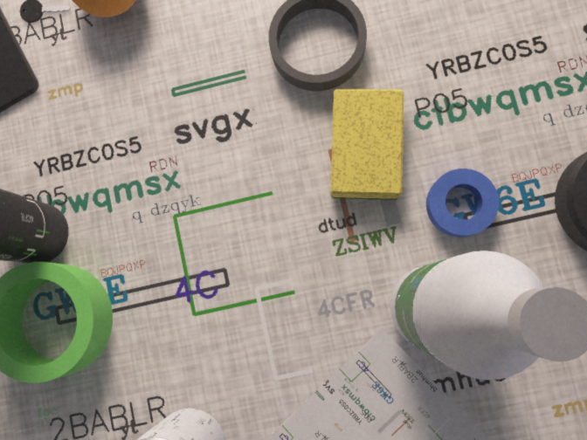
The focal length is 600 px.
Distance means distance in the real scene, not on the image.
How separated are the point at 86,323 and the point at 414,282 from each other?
283mm

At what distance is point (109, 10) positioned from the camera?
0.564 metres

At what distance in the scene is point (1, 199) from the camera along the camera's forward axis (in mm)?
465

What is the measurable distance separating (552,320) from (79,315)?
0.399 metres

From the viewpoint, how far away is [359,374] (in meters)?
0.545

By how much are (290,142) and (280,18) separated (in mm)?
116

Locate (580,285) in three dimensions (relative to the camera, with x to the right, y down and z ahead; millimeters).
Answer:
(253, 57, 544)

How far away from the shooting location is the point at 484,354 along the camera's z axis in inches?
12.88

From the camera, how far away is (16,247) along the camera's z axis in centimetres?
49.3

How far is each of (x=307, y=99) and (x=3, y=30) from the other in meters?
0.318

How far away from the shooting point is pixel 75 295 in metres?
0.521

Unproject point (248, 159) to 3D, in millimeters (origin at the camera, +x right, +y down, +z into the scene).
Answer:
(-43, -58, 576)

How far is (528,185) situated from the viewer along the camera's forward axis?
557mm

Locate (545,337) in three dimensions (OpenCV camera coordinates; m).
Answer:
(0.102, 0.048, 0.250)

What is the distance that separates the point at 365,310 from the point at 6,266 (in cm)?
34.9

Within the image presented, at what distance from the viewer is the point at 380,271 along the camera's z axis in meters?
0.556

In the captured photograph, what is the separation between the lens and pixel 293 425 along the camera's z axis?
1.783 ft
